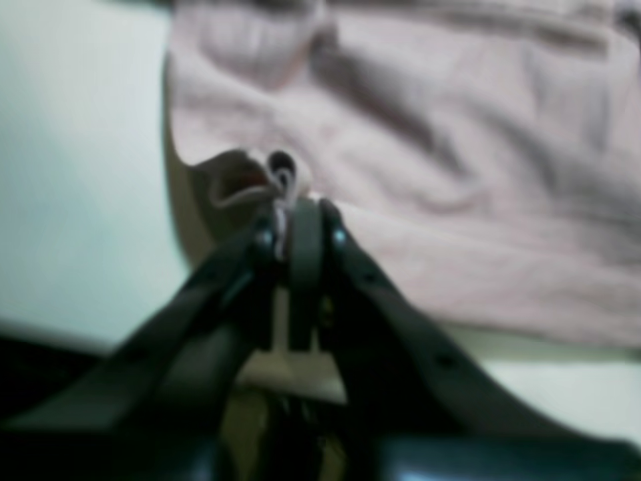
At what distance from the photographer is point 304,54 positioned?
204mm

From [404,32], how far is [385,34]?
13 millimetres

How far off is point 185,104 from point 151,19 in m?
0.06

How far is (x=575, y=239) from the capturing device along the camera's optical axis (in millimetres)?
229

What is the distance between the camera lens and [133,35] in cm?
19.4

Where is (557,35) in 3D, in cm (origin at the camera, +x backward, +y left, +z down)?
(-23.7, -14.6, -12.8)

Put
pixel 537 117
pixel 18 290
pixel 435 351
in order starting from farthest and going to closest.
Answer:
pixel 537 117, pixel 18 290, pixel 435 351

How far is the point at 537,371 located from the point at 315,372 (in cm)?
14.7

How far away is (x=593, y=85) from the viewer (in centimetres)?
23.8

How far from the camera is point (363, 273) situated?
9.0 cm

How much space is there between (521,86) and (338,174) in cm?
13.2

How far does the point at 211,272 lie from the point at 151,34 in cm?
18.1

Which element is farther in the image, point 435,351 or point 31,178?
point 31,178

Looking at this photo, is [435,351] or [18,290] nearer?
[435,351]

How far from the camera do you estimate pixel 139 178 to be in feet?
0.61

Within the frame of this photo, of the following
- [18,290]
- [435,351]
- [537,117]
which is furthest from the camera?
[537,117]

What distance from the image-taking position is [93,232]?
0.18m

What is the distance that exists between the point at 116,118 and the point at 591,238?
0.926 feet

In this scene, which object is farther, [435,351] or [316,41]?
[316,41]

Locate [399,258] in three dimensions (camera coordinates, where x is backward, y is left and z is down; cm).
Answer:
(-18.9, -4.0, 0.9)

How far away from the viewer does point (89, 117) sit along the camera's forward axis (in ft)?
0.60

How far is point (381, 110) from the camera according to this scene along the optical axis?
0.691ft

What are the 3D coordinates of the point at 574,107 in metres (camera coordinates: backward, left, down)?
(-0.234, -0.154, -0.081)
